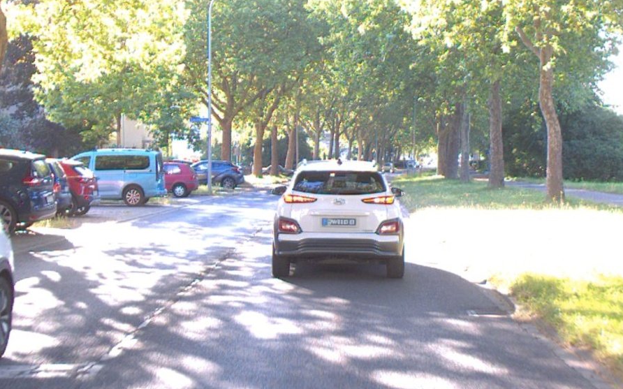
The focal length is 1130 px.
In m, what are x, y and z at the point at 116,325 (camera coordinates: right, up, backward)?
(-1.88, -1.20, -10.97)

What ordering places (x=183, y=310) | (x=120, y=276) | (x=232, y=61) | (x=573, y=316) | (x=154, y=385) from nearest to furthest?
(x=154, y=385) → (x=573, y=316) → (x=183, y=310) → (x=120, y=276) → (x=232, y=61)

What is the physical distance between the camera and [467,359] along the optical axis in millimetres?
9077

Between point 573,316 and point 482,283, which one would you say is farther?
point 482,283

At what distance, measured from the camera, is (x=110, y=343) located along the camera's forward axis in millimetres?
9913

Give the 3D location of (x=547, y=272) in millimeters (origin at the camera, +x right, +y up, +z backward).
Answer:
(2939, -919, -14022)

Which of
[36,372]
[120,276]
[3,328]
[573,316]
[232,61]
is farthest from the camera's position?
[232,61]

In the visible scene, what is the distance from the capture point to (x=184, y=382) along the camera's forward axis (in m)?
7.98

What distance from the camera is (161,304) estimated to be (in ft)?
41.3

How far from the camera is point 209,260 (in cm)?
1816

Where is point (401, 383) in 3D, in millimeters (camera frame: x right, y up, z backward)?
(635, -1264, -7942)

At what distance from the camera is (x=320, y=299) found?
12927mm

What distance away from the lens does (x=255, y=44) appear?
62777 mm

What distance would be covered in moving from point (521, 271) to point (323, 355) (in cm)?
606

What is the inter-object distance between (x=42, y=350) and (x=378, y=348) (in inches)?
112

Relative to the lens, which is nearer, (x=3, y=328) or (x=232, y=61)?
(x=3, y=328)

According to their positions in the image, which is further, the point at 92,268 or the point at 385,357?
the point at 92,268

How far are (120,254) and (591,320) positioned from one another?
10.9 metres

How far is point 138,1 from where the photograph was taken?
2891cm

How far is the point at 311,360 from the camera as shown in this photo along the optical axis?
8.84m

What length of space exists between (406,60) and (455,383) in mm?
42830

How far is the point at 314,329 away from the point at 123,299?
3.33m

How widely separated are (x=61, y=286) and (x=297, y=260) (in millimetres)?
3003
